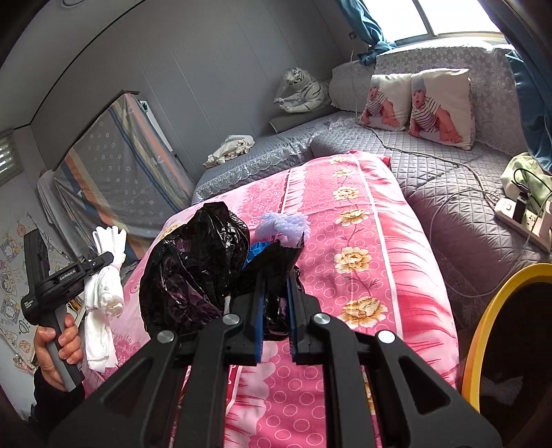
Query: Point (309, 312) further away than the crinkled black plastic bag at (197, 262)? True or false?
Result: false
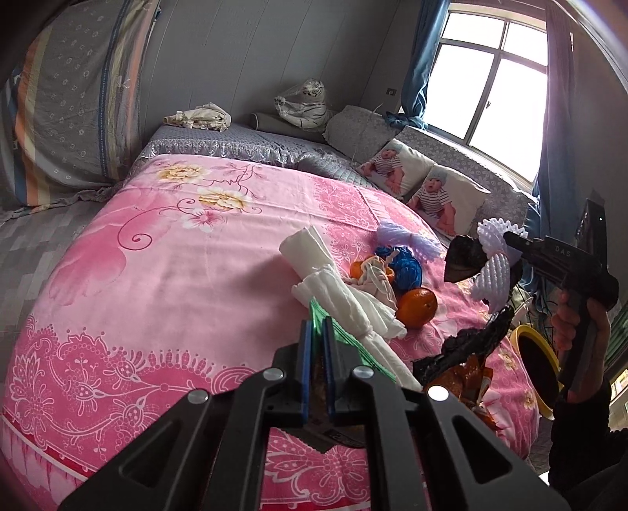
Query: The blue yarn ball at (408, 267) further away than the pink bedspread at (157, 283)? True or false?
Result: true
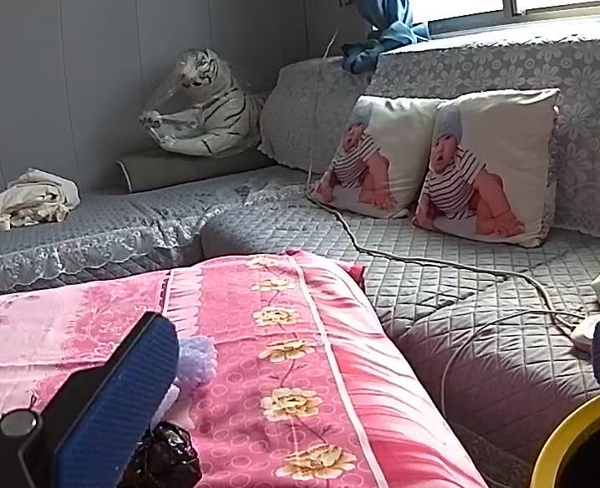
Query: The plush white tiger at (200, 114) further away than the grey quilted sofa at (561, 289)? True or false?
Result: true
